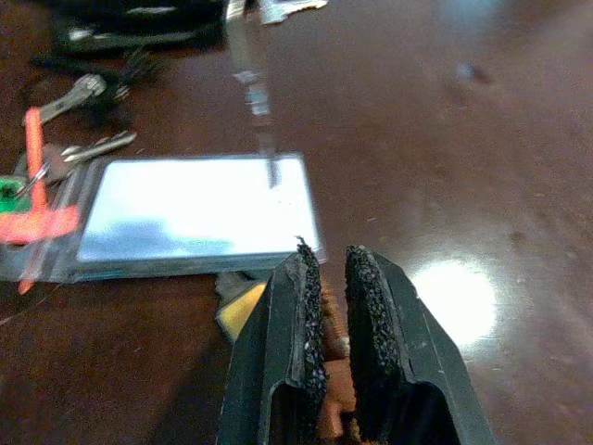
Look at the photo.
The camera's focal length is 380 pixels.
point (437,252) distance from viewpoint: 14.7 cm
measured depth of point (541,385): 12.1 cm
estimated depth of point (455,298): 13.7 cm
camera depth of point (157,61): 20.5 cm
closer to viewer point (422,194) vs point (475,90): point (422,194)
